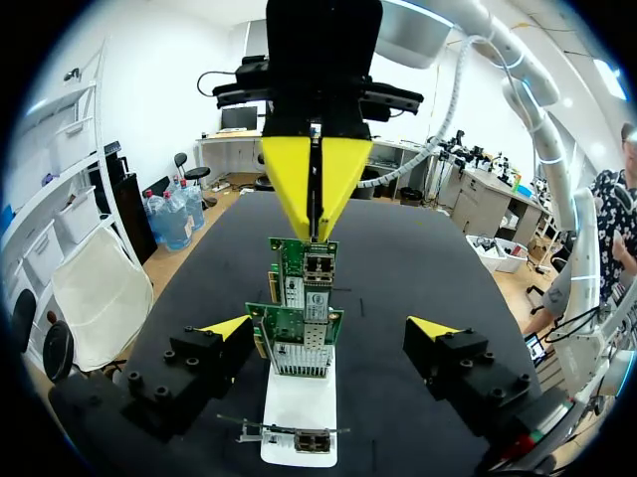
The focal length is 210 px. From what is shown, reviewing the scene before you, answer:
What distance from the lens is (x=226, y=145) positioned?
106.83 inches

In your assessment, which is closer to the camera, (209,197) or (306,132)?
(306,132)

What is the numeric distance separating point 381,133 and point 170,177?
2.722m

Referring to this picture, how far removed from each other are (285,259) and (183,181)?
1.886m

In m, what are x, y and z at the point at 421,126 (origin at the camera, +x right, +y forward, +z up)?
(1.296, 2.380, 1.622)

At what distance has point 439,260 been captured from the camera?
42.7cm

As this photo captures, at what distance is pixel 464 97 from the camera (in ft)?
6.483

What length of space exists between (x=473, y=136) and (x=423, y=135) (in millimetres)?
847

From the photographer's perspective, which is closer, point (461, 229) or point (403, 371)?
point (403, 371)

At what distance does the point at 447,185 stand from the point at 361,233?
2.095m

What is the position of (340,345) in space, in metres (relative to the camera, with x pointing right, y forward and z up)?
(0.017, 0.258, -0.138)

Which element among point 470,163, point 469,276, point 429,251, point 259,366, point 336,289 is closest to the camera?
point 259,366

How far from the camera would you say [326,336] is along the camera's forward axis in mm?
145

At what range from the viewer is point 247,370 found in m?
0.213

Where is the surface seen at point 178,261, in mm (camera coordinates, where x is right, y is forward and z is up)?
(-1198, 1364, -150)

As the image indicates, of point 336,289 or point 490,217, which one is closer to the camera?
point 336,289

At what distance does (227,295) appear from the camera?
304 mm

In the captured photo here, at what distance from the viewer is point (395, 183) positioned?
8.493 feet

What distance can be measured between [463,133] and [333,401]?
2.404 metres

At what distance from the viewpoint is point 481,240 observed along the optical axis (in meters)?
1.629

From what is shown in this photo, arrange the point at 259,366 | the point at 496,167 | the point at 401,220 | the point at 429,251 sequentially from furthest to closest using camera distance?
the point at 496,167, the point at 401,220, the point at 429,251, the point at 259,366

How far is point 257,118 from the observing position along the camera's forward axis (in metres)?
2.473

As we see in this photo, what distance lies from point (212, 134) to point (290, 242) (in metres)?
2.978
